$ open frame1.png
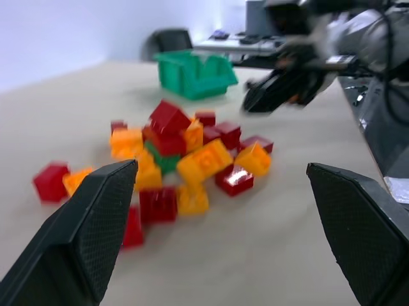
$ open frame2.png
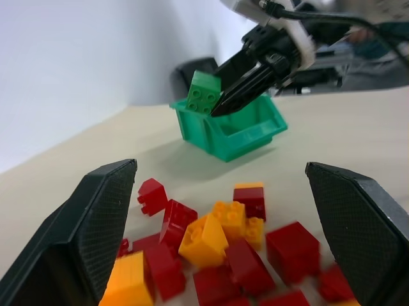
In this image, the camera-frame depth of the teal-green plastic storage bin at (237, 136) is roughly 37.9 centimeters.
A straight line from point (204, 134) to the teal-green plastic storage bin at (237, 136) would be 6.2 centimeters long.
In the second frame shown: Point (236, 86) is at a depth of 24.5 centimeters.
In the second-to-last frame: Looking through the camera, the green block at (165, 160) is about 28.4 centimeters away.
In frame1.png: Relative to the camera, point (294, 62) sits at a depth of 27.0 centimeters.
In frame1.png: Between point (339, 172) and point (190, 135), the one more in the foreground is point (339, 172).
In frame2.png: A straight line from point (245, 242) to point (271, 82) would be 15.0 centimeters long.
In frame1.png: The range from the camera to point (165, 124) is 27.0 centimeters.
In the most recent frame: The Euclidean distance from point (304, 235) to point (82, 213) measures 18.1 centimeters.
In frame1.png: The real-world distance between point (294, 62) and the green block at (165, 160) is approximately 17.8 centimeters.
